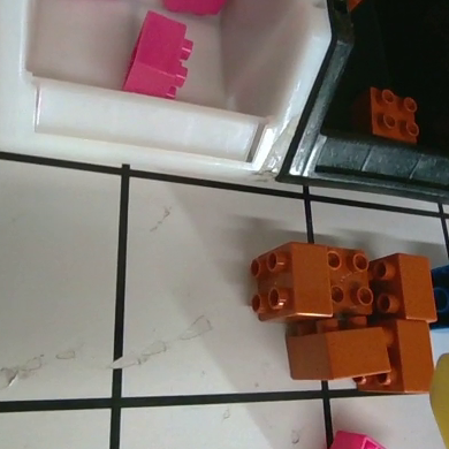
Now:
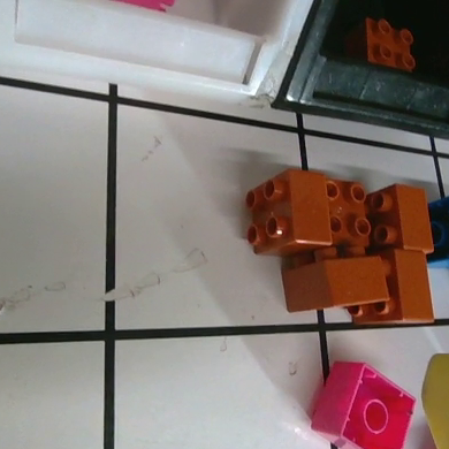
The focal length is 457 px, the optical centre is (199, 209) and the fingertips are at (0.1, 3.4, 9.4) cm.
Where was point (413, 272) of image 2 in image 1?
[416, 342]
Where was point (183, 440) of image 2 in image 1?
out of view
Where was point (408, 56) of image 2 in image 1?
[412, 124]
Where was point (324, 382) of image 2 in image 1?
out of view
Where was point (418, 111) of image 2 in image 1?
[421, 179]
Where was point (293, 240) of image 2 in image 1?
[294, 312]
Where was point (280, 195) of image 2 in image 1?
[282, 266]
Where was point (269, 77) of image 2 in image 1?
[272, 155]
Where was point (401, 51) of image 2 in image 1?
[405, 118]
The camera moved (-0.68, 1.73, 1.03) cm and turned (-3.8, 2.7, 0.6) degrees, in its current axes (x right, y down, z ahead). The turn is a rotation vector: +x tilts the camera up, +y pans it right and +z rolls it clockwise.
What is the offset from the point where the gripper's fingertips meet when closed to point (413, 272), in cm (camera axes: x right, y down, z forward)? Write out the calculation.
Match in image 1: (416, 342)
Lens distortion: small
Corrected for the turn = (416, 342) rotated by (3.8, -2.7, -0.6) degrees = (388, 305)
Shift in y = 305 - 272 = 33 px
Pixels from centre = 305 - 209 = 96 px
Depth = (focal length * move down - pixels from centre * move ahead) / shift = (457 * 1.73 - 96 * 1.03) / 33 = (790.61 - 98.88) / 33 = 691.73 / 33 = 21.0 cm
Right of the camera = (x - centre x) * depth / focal length = (413 - 199) * 21.0 / 457 = 9.8 cm
Down from the camera = (y - centre y) * depth / focal length = (272 - 209) * 21.0 / 457 = 2.9 cm
Offset = (right, down, depth) - fingertips = (9.8, 2.9, 21.0) - (0.1, 3.4, 9.4) = (9.7, -0.5, 11.6) cm
Between the fingers? no
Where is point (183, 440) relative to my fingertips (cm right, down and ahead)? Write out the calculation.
Match in image 1: out of view, so can't triangulate
Estimated depth ~ 17.4 cm
Right of the camera = (x - centre x) * depth / focal length = (183 - 199) * 17.4 / 457 = -0.6 cm
Down from the camera = (y - centre y) * depth / focal length = (440 - 209) * 17.4 / 457 = 8.8 cm
Offset = (right, down, depth) - fingertips = (-0.6, 8.8, 17.4) - (0.1, 3.4, 9.4) = (-0.7, 5.4, 8.0) cm
Between the fingers? no
